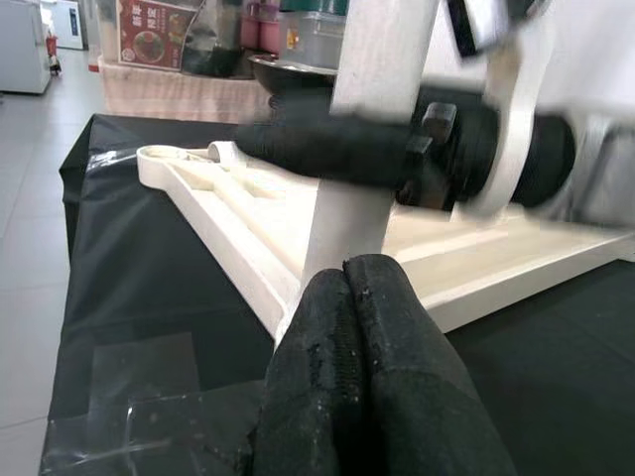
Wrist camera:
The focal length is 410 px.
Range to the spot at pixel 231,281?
Roughly 29.6 cm from the viewpoint.
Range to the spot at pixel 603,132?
Roughly 15.3 cm from the viewpoint.
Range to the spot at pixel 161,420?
Roughly 19.1 cm from the viewpoint.
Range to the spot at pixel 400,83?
Roughly 13.5 cm from the viewpoint.
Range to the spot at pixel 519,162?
Roughly 14.6 cm from the viewpoint.
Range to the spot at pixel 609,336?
Roughly 31.5 cm from the viewpoint.
